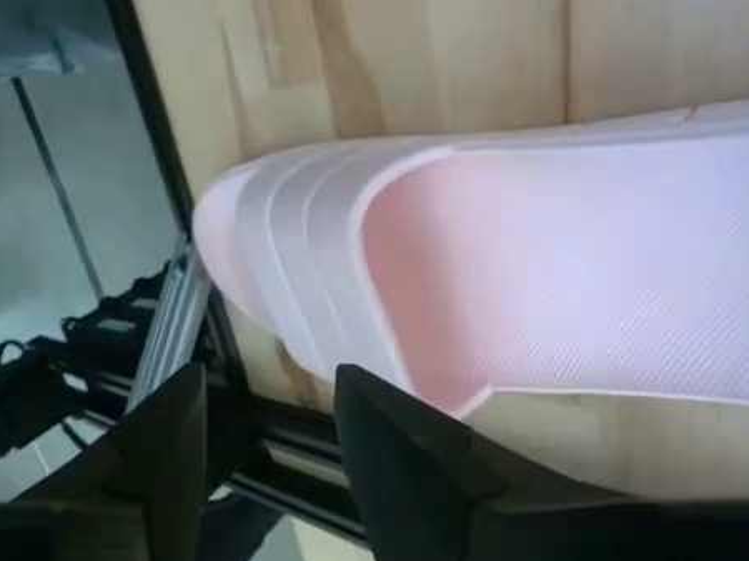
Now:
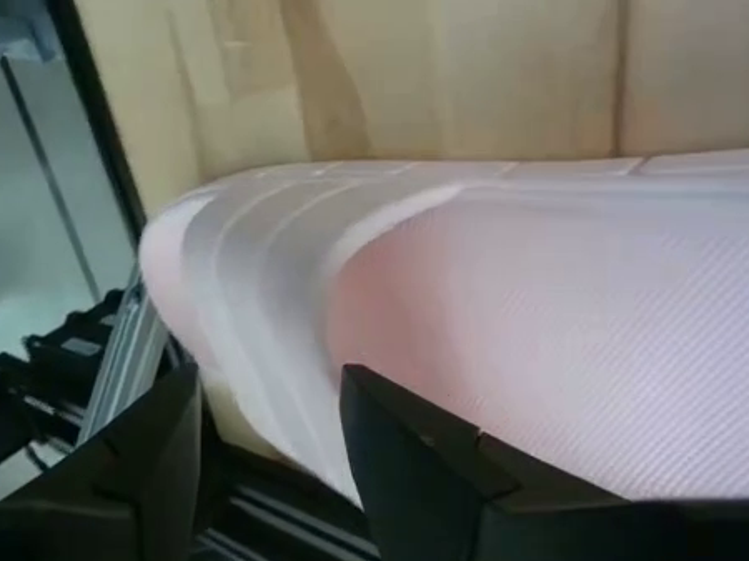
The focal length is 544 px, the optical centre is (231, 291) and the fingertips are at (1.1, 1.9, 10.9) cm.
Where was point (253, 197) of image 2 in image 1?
[294, 165]
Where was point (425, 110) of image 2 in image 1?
[428, 98]
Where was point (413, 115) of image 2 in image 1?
[419, 102]
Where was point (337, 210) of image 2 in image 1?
[361, 167]
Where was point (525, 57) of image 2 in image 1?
[499, 53]
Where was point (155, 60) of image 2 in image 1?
[207, 60]
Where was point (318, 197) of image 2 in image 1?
[346, 160]
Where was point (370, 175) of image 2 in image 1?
[385, 144]
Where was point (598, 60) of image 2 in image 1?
[550, 53]
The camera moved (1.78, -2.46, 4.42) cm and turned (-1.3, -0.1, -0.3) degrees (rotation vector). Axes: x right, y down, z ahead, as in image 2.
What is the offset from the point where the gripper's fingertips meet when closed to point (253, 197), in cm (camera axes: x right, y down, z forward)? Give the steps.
Same point in image 1: (294, 165)
Lens distortion: small
With the camera's turn undone = (294, 165) rotated by (1.3, 0.1, 0.3) degrees = (296, 152)
Disparity in y = 152 - 197 = -45 px
Pixels from centre = 152 - 291 = -139 px
Depth = (focal length · move down - pixels from centre · move ahead) / disparity = (544 · (-2.46) - (-139) · 4.42) / (-45) = (-1338.24 - (-614.38)) / (-45) = -723.86 / (-45) = 16.1 cm
Right of the camera = (x - centre x) · depth / focal length = (253 - 231) · 16.1 / 544 = 0.7 cm
Down from the camera = (y - centre y) · depth / focal length = (197 - 291) · 16.1 / 544 = -2.8 cm
From the fingertips = (right, down, depth) - fingertips = (0.7, -2.8, 16.1) - (1.1, 1.9, 10.9) = (-0.4, -4.7, 5.2) cm
Is that point where the fingertips would close? no
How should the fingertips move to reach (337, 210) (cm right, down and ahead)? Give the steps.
Same point in image 1: (361, 167)
Lens distortion: small
With the camera's turn undone = (361, 167) rotated by (1.3, 0.1, 0.3) degrees = (363, 155)
Disparity in y = 155 - 210 = -55 px
Pixels from centre = 155 - 291 = -136 px
Depth = (focal length · move down - pixels from centre · move ahead) / disparity = (544 · (-2.46) - (-136) · 4.42) / (-55) = (-1338.24 - (-601.12)) / (-55) = -737.12 / (-55) = 13.4 cm
Right of the camera = (x - centre x) · depth / focal length = (337 - 231) · 13.4 / 544 = 2.6 cm
Down from the camera = (y - centre y) · depth / focal length = (210 - 291) · 13.4 / 544 = -2.0 cm
From the fingertips = (right, down, depth) - fingertips = (2.6, -2.0, 13.4) - (1.1, 1.9, 10.9) = (1.5, -3.9, 2.5) cm
Is that point where the fingertips would close? no
